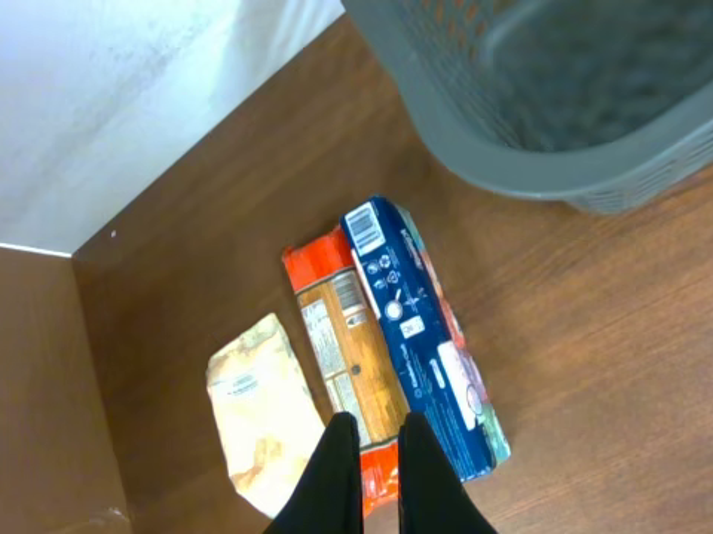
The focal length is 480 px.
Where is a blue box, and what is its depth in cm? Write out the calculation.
Location: (432, 362)
Edge pixels: (367, 203), (480, 475)
Size in pixels = sqrt((480 - 367)**2 + (475 - 203)**2) = 295 px
Real size ~ 26.2 cm
Distance = focal length * real size / size in pixels = 480 * 26.2 / 295 = 42.6 cm
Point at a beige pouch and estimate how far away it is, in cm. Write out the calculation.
Location: (271, 427)
Edge pixels: (220, 436), (311, 400)
Size in pixels = sqrt((311 - 220)**2 + (436 - 400)**2) = 98 px
Real size ~ 11.5 cm
Distance = focal length * real size / size in pixels = 480 * 11.5 / 98 = 56.3 cm
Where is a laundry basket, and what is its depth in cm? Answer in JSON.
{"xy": [581, 98], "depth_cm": 44.6}
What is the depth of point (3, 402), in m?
0.617
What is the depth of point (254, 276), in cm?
61.9
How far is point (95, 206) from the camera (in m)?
0.731
